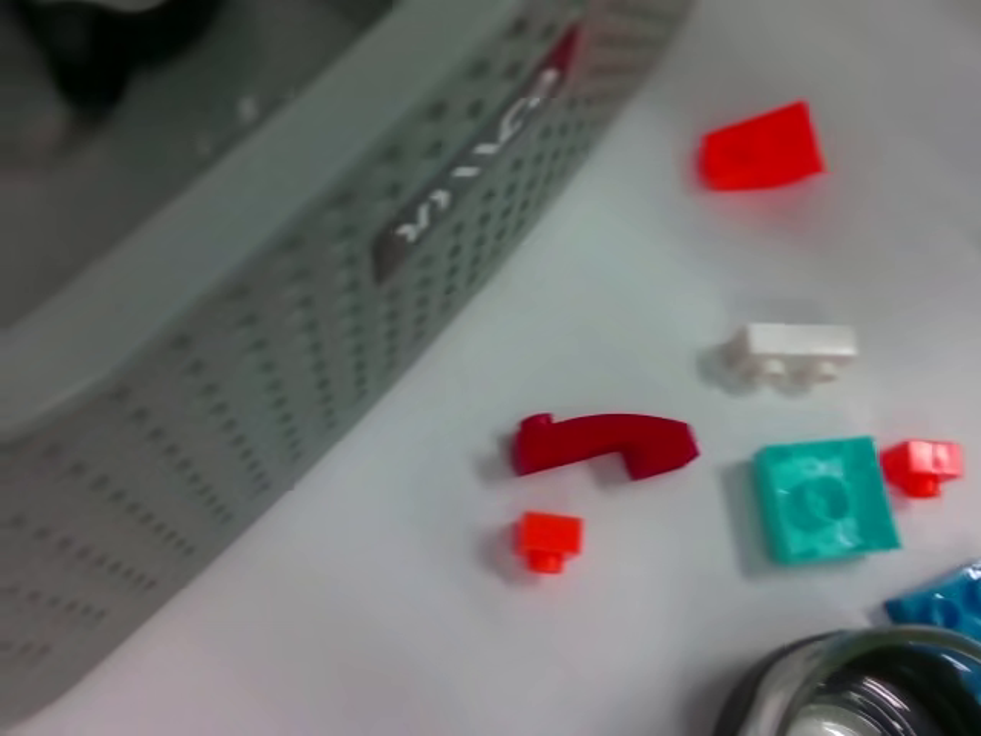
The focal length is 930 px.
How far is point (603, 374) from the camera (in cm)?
27.0
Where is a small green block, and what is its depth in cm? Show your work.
Pixel: (825, 509)
Endpoints: (762, 510), (885, 487)
Size in the image = sqrt((885 - 762)^2 + (510 - 487)^2) = 125 px
Real size: about 3.4 cm
Distance = focal length * real size / size in the image = 930 * 3.4 / 125 = 25.3 cm
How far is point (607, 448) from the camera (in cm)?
25.4
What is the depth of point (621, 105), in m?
0.27
